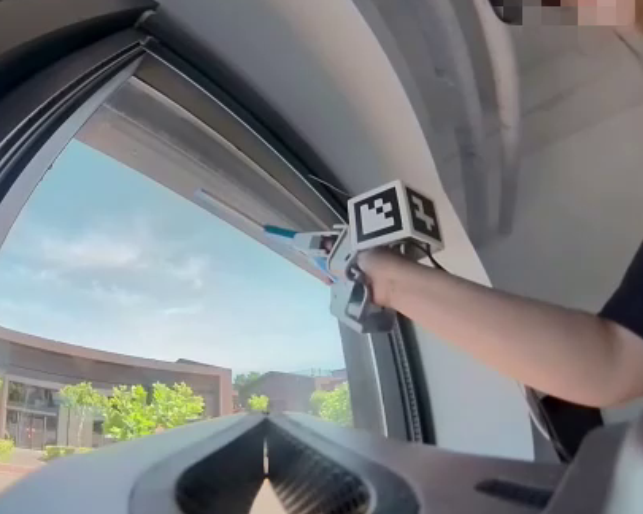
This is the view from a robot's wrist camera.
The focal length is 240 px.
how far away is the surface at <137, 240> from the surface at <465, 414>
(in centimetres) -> 83.5 centimetres.
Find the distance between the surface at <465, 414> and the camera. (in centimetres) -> 52.6 centimetres.
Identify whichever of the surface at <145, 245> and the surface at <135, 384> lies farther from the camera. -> The surface at <145, 245>.
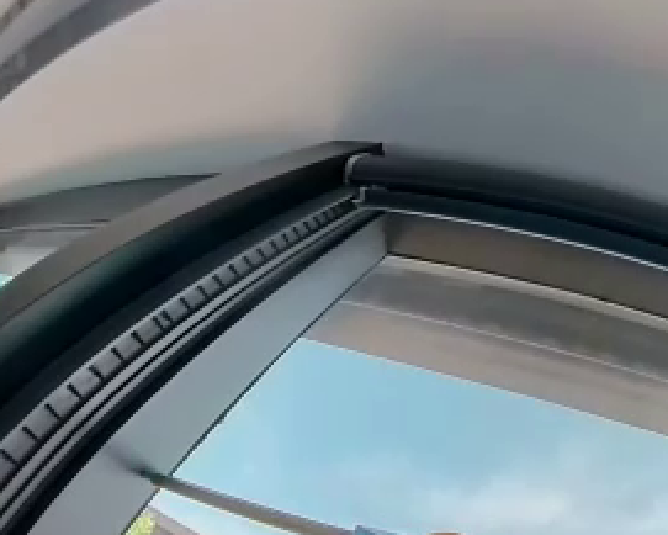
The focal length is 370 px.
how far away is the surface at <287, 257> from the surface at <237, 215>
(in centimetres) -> 4.8 centimetres.
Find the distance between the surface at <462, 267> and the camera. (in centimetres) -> 40.3 centimetres.
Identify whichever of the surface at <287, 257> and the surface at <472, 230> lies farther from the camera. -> The surface at <472, 230>.
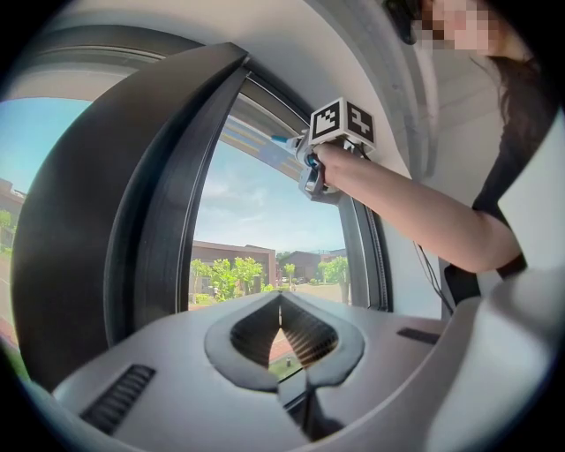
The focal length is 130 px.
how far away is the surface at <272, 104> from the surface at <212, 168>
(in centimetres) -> 30.0 centimetres.
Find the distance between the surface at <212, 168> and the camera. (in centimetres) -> 33.9 centimetres.
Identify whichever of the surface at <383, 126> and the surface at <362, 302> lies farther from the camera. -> The surface at <362, 302>.
